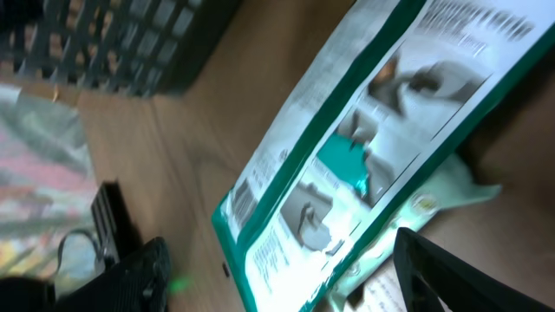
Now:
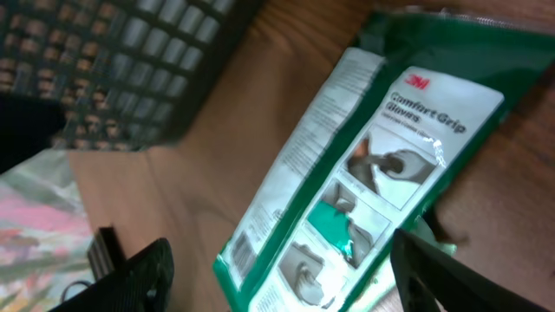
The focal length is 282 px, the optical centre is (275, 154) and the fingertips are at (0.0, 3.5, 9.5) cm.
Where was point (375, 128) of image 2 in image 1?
[407, 43]
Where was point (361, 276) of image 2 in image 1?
[376, 218]
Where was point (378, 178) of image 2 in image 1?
[407, 100]
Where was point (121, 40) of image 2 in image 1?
out of view
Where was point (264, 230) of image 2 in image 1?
[268, 174]
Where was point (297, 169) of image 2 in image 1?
[309, 105]
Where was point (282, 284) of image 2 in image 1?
[282, 230]
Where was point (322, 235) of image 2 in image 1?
[333, 172]
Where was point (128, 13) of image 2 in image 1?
out of view
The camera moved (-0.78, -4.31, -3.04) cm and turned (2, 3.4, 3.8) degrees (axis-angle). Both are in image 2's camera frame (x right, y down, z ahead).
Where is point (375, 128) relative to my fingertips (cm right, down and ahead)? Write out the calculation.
Match in image 1: (407, 43)
Lens distortion: small
With the camera's turn undone = (407, 43) rotated by (-2, -3.4, -3.8) degrees = (379, 49)
Shift in y = 49 - 128 = -79 px
Pixels from centre = 49 - 154 = -105 px
Depth = (focal length * move down - pixels from centre * move ahead) / shift = (282 * (-4.31) - (-105) * (-3.04)) / (-79) = (-1215.42 - 319.2) / (-79) = -1534.62 / (-79) = 19.4 cm
Right of the camera = (x - centre x) * depth / focal length = (375 - 275) * 19.4 / 282 = 6.9 cm
Down from the camera = (y - centre y) * depth / focal length = (128 - 154) * 19.4 / 282 = -1.8 cm
From the fingertips = (right, down, depth) - fingertips = (6.9, -1.8, 19.4) - (0.0, 3.5, 9.5) = (6.9, -5.3, 9.9) cm
Would the fingertips close on that exact spot? no
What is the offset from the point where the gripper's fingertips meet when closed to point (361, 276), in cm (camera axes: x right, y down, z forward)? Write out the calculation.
Match in image 1: (376, 218)
Lens distortion: small
With the camera's turn undone = (376, 218) rotated by (-2, -3.4, -3.8) degrees = (362, 221)
Shift in y = 221 - 276 = -55 px
Pixels from centre = 221 - 154 = 67 px
Depth = (focal length * move down - pixels from centre * move ahead) / shift = (282 * (-4.31) - 67 * (-3.04)) / (-55) = (-1215.42 - (-203.68)) / (-55) = -1011.74 / (-55) = 18.4 cm
Right of the camera = (x - centre x) * depth / focal length = (361 - 275) * 18.4 / 282 = 5.6 cm
Down from the camera = (y - centre y) * depth / focal length = (276 - 154) * 18.4 / 282 = 8.0 cm
From the fingertips = (right, down, depth) - fingertips = (5.6, 8.0, 18.4) - (0.0, 3.5, 9.5) = (5.6, 4.5, 8.9) cm
Would the fingertips close on that exact spot? no
